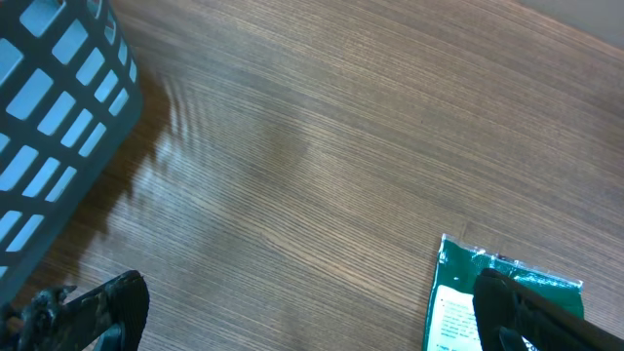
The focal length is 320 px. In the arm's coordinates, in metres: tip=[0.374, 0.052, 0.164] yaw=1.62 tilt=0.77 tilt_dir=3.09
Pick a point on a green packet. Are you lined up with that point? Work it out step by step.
Green packet: pixel (451, 334)
Where the gripper would land if lowered straight down: (289, 280)
Offset right in the image ≈ 0.133 m
Offset up in the image ≈ -0.042 m
Image right, in the arm's axes = (cos(yaw), sin(yaw)) = (cos(1.62), sin(1.62)) = (-0.049, 0.999)
Image up, in the arm's axes = (-sin(yaw), cos(yaw)) = (-0.999, -0.049)
Move = offset right × image right + offset up × image up = 0.133 × (-0.049, 0.999) + (-0.042) × (-0.999, -0.049) = (0.035, 0.135) m
Target = tip + move = (0.374, 0.052) + (0.035, 0.135) = (0.409, 0.187) m
Length of the move = √(0.035² + 0.135²) = 0.139 m
Lined up (within 0.02 m)? 0.139 ≥ 0.02, so no
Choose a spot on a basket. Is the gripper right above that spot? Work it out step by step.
Basket: pixel (70, 94)
Where the gripper would land if lowered straight down: (289, 280)
Offset right in the image ≈ -0.137 m
Offset up in the image ≈ 0.106 m
Image right, in the arm's axes = (cos(yaw), sin(yaw)) = (cos(1.62), sin(1.62)) = (-0.049, 0.999)
Image up, in the arm's axes = (-sin(yaw), cos(yaw)) = (-0.999, -0.049)
Move = offset right × image right + offset up × image up = -0.137 × (-0.049, 0.999) + 0.106 × (-0.999, -0.049) = (-0.099, -0.142) m
Target = tip + move = (0.374, 0.052) + (-0.099, -0.142) = (0.275, -0.090) m
Length of the move = √((-0.099)² + (-0.142)²) = 0.173 m
Lined up (within 0.02 m)? 0.173 ≥ 0.02, so no
